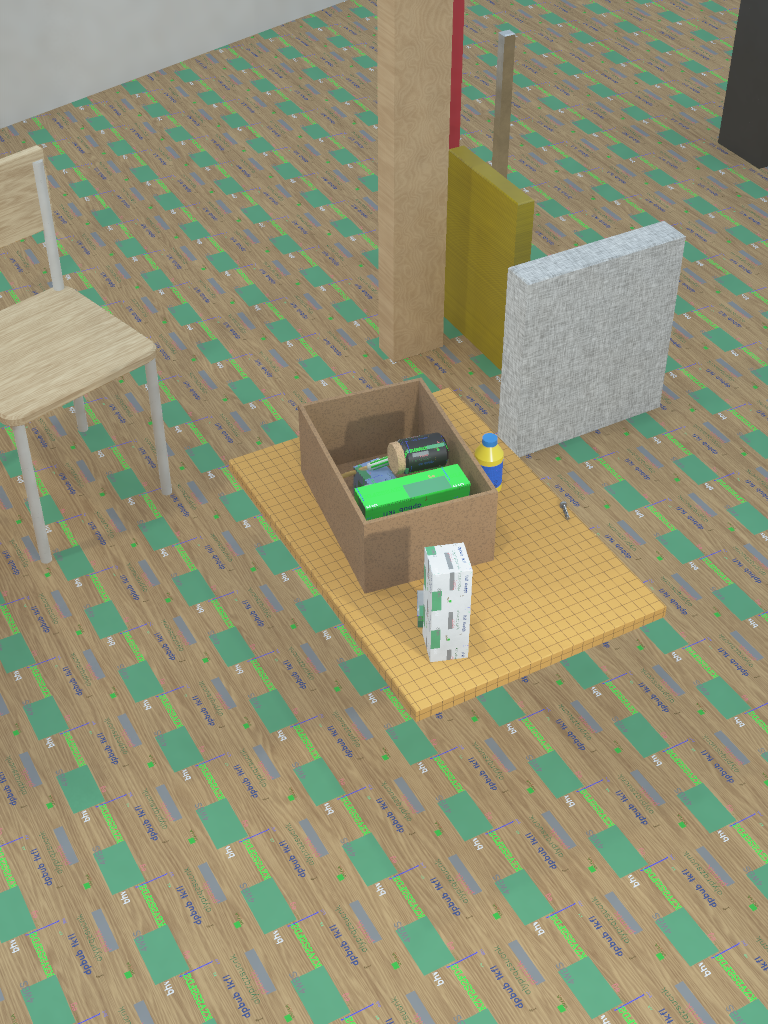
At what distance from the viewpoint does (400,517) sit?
259.5cm

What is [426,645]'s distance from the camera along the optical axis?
2.58 m

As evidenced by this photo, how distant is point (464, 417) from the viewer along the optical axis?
309.2 cm

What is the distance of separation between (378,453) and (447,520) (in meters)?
0.39

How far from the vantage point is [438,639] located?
2519 mm

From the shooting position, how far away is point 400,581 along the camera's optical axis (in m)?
2.70

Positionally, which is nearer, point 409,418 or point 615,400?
point 409,418

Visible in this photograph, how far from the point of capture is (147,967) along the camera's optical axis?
9.125 feet

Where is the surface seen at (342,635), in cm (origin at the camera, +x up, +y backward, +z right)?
(-29.3, -344.9, -9.9)

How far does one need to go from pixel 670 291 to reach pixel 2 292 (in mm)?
2103

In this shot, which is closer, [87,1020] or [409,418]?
[87,1020]

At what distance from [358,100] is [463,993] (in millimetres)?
3834

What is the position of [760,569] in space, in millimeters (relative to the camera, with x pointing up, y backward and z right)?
(-143, -3620, 939)

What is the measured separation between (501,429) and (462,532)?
132.7cm

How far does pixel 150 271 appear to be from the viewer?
4686 mm

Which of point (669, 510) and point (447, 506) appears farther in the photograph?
point (669, 510)

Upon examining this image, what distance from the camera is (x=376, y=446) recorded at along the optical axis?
9.752 feet
